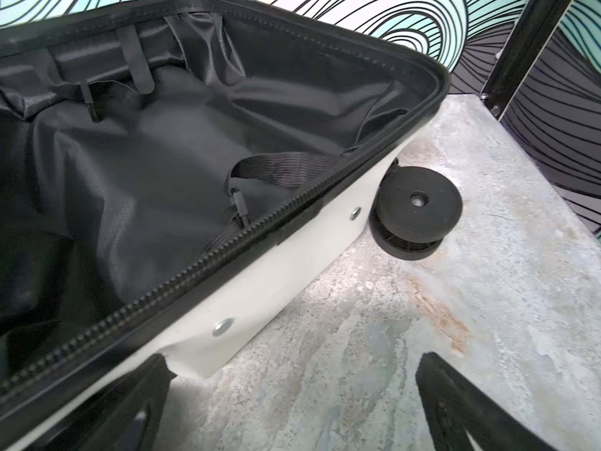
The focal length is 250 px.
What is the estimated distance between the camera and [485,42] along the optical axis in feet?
1.24

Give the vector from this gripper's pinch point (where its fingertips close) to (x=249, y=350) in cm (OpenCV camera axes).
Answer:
(-2.9, 2.8, 7.3)

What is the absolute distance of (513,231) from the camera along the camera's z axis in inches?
9.21

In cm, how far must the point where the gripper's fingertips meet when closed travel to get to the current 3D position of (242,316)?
5.1

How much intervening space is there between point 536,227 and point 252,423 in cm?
27.3

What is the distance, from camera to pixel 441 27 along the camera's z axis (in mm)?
364

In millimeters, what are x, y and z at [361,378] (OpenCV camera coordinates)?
(38, 89, 162)

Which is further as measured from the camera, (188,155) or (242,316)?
(188,155)

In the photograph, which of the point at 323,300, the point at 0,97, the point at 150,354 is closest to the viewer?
the point at 150,354

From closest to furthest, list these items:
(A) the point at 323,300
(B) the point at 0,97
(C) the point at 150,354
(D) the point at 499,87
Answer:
1. (C) the point at 150,354
2. (A) the point at 323,300
3. (B) the point at 0,97
4. (D) the point at 499,87

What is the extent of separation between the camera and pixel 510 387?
6.40 inches

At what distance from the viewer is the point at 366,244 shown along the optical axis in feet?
0.73

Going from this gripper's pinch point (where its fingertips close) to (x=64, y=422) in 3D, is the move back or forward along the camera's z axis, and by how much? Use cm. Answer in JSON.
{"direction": "back", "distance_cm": 2.6}

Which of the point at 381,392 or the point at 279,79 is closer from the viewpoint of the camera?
the point at 381,392

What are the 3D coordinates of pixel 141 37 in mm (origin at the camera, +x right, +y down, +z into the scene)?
(-189, -209, 288)

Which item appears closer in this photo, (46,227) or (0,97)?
(46,227)

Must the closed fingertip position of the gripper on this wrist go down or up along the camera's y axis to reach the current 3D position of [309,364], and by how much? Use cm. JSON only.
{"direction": "down", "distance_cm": 3.4}

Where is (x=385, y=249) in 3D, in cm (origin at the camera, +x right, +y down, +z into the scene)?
(7.0, 1.9, 21.7)

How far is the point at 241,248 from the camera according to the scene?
0.10 meters

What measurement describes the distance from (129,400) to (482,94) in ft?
1.75

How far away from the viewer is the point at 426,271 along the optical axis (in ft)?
0.69

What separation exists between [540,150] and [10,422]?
50.9cm

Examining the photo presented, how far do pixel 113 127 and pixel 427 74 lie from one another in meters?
0.30

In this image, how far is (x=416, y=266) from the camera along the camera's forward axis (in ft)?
0.69

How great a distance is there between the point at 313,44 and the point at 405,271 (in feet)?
0.67

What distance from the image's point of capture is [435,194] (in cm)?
20.5

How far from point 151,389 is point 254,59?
312 millimetres
